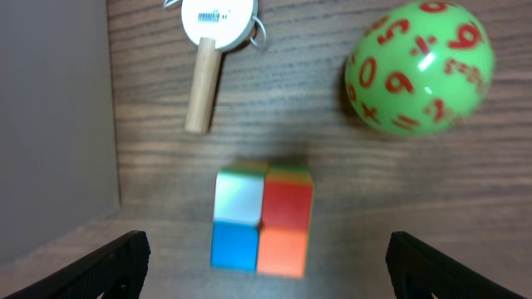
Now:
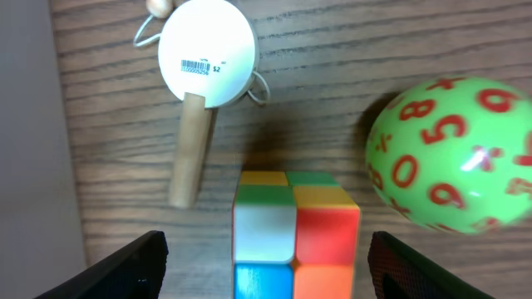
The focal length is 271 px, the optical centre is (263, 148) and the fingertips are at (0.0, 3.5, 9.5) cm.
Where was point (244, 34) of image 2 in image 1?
out of view
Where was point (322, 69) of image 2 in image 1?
[311, 21]
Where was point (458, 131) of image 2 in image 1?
[403, 28]
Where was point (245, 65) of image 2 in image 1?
[246, 11]
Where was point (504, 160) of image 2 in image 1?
[439, 45]
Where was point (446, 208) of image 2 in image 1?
[400, 94]
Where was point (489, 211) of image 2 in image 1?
[433, 91]
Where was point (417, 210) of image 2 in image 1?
[381, 106]
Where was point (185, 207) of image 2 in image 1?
[199, 131]
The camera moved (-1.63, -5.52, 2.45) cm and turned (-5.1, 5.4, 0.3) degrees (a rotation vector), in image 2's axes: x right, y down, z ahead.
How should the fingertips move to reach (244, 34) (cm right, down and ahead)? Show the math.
In image 1: out of view, so can't triangulate
Estimated depth ≈ 12.0 cm
Right of the camera = (x - centre x) × depth / focal length = (244 - 263) × 12.0 / 271 = -0.8 cm
Down from the camera = (y - centre y) × depth / focal length = (34 - 148) × 12.0 / 271 = -5.0 cm
Offset = (right, down, depth) - fingertips = (-0.8, -5.0, 12.0) - (0.0, 3.5, 9.5) = (-0.8, -8.5, 2.5) cm
Would closing now pinch that exact spot? no
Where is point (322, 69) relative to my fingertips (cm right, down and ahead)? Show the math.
In image 1: (311, 21)
Lens distortion: small
With the camera's turn undone = (311, 21) rotated by (5.1, -5.4, -0.3) degrees = (286, -8)
Parallax in y = -8 - 69 = -77 px
Pixels from centre = -8 - 148 = -156 px
Depth = (focal length × move down - pixels from centre × move ahead) / parallax = (271 × (-5.52) - (-156) × 2.45) / (-77) = (-1495.92 - (-382.2)) / (-77) = -1113.72 / (-77) = 14.5 cm
Right of the camera = (x - centre x) × depth / focal length = (322 - 263) × 14.5 / 271 = 3.2 cm
Down from the camera = (y - centre y) × depth / focal length = (69 - 148) × 14.5 / 271 = -4.2 cm
Offset = (right, down, depth) - fingertips = (3.2, -4.2, 14.5) - (0.0, 3.5, 9.5) = (3.2, -7.7, 5.0) cm
Would closing now pinch that exact spot? no
